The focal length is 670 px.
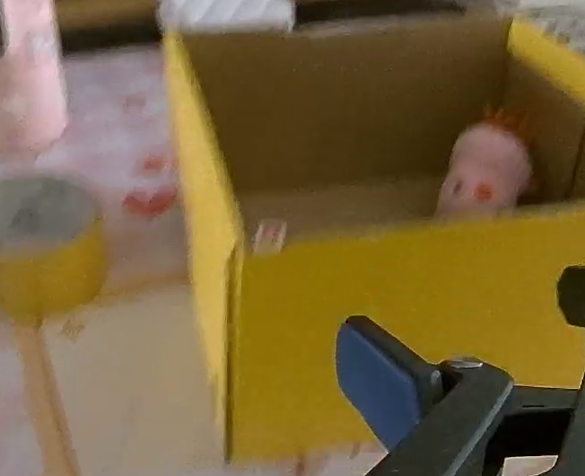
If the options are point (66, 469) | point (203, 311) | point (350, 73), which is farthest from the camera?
point (350, 73)

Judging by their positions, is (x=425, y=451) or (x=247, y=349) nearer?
(x=425, y=451)

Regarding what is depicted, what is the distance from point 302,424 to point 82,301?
0.147 metres

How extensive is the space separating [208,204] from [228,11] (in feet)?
1.367

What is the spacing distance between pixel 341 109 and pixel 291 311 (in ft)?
0.724

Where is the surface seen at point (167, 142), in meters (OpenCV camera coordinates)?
(-0.095, -0.072, 0.501)

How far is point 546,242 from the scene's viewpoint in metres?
0.238

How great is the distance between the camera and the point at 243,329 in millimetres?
229

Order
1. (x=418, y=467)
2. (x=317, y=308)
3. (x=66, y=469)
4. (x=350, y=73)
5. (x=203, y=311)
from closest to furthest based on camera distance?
(x=418, y=467) < (x=317, y=308) < (x=66, y=469) < (x=203, y=311) < (x=350, y=73)

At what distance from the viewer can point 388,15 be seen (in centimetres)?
78.4

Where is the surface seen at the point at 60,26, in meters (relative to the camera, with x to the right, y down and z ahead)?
(-0.240, -0.221, 0.648)

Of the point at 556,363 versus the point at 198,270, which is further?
the point at 198,270

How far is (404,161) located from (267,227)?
0.439ft

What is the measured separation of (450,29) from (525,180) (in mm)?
108

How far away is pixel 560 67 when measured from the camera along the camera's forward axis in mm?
386

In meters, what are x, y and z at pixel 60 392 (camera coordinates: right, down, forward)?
(-0.107, 0.075, 0.300)

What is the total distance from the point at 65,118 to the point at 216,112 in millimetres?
199

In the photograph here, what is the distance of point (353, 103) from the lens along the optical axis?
41.9 cm

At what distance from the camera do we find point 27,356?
12.46 inches

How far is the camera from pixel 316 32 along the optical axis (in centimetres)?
38.7

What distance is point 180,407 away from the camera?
30.1 centimetres

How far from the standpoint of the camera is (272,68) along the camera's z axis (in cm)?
38.9

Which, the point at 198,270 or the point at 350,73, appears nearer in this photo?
the point at 198,270
